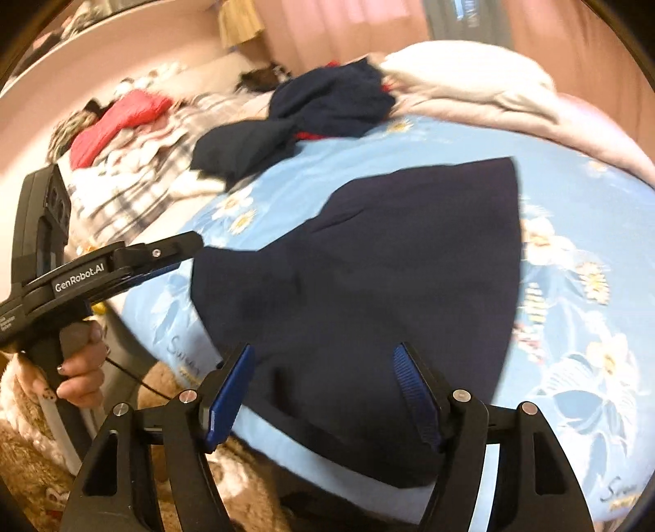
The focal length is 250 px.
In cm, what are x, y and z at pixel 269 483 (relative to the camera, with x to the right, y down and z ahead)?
(-5.5, 19.7, 18.3)

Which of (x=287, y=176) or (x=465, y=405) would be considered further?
(x=287, y=176)

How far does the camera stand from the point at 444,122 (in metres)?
0.538

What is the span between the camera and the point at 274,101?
0.607m

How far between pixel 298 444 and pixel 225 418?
0.154 meters

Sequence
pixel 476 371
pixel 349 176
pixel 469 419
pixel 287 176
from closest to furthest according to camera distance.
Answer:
1. pixel 469 419
2. pixel 476 371
3. pixel 349 176
4. pixel 287 176

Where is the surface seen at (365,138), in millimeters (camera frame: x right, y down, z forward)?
(101, -371, 576)

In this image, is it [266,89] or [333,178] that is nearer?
[333,178]

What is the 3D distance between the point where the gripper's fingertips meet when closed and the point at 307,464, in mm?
134

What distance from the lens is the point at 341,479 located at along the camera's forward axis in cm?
16.4

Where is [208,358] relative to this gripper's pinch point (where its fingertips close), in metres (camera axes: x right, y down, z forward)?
(-0.145, 0.059, 0.148)

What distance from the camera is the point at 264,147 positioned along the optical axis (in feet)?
1.727

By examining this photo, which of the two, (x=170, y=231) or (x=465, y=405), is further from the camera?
(x=170, y=231)

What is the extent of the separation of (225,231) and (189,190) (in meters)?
0.317

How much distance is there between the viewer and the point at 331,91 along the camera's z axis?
0.543 meters

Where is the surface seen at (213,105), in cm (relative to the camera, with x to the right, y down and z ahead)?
(-47.4, -74.0, 79.7)

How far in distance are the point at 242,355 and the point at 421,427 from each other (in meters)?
0.077

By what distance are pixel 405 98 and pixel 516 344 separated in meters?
0.728

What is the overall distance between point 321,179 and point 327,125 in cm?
24.0

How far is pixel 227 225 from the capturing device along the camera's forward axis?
1.525ft

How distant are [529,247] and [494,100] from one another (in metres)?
0.521

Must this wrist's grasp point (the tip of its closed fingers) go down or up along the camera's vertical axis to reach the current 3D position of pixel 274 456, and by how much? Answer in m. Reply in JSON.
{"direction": "down", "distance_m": 0.126}

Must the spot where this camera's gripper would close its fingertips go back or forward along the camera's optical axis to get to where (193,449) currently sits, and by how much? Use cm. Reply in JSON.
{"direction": "back", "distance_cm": 7.9}

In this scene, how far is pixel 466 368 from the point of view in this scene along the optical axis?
7.03 inches

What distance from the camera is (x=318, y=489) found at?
0.167 meters

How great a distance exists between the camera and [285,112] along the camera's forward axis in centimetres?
61.1

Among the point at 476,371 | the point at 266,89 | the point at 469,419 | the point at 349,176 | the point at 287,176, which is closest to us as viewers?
the point at 469,419
